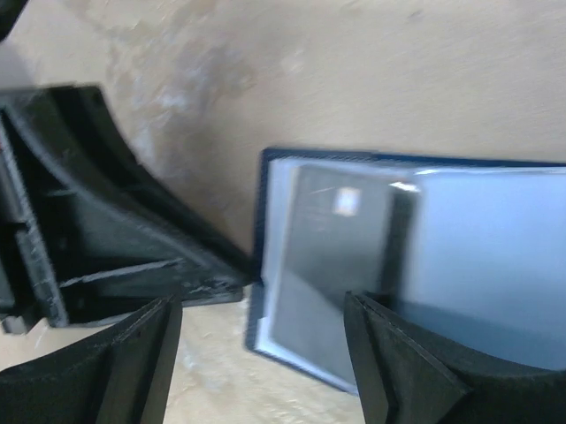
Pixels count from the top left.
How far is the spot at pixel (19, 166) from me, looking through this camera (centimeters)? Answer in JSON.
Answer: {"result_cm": 13.8}
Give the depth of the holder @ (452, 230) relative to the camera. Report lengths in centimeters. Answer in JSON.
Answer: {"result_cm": 13.9}
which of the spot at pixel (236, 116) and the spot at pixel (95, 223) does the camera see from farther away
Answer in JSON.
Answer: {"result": "spot at pixel (236, 116)"}
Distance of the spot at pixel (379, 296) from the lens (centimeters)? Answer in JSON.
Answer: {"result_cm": 15.4}
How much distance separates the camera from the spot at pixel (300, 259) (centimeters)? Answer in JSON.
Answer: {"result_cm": 18.1}
